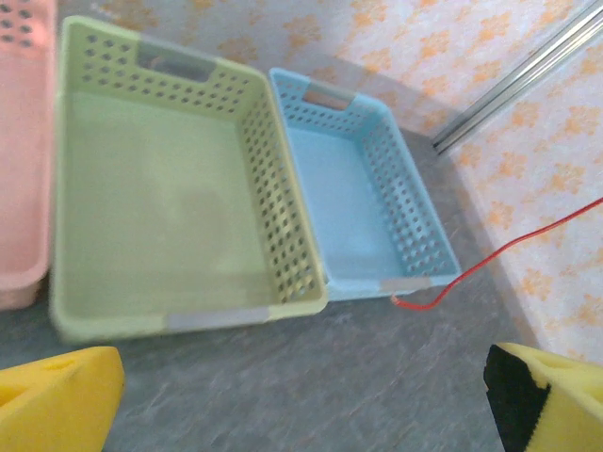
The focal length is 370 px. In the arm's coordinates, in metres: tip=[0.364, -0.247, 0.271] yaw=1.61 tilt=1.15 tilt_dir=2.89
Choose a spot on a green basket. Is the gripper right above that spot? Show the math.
Green basket: pixel (183, 234)
Where the gripper would land: (116, 442)
Offset right in the picture: about 0.013 m
Offset up in the picture: about 0.184 m
Picture right, in the arm's axes = (cos(yaw), sin(yaw)) = (cos(1.61), sin(1.61)) = (-0.039, 0.999)
Picture up, in the arm's axes = (-sin(yaw), cos(yaw)) = (-0.999, -0.039)
Move = offset right * picture right + offset up * picture up = 0.013 * (-0.039, 0.999) + 0.184 * (-0.999, -0.039) = (-0.184, 0.006) m
Goal = tip + move = (0.364, -0.247) + (-0.184, 0.006) = (0.180, -0.241) m
Distance to move = sqrt((-0.184)^2 + 0.006^2) = 0.184 m
Lined up (within 0.02 m)? 0.184 >= 0.02, so no
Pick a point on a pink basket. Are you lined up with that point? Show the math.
Pink basket: pixel (25, 19)
Where the gripper would land: (116, 442)
Offset right in the picture: about -0.181 m
Offset up in the picture: about 0.332 m
Picture right, in the arm's axes = (cos(yaw), sin(yaw)) = (cos(1.61), sin(1.61)) = (-0.039, 0.999)
Picture up, in the arm's axes = (-sin(yaw), cos(yaw)) = (-0.999, -0.039)
Move = offset right * picture right + offset up * picture up = -0.181 * (-0.039, 0.999) + 0.332 * (-0.999, -0.039) = (-0.325, -0.194) m
Goal = tip + move = (0.364, -0.247) + (-0.325, -0.194) = (0.039, -0.441) m
Distance to move = sqrt((-0.325)^2 + (-0.194)^2) = 0.378 m
Lined up (within 0.02 m)? 0.378 >= 0.02, so no
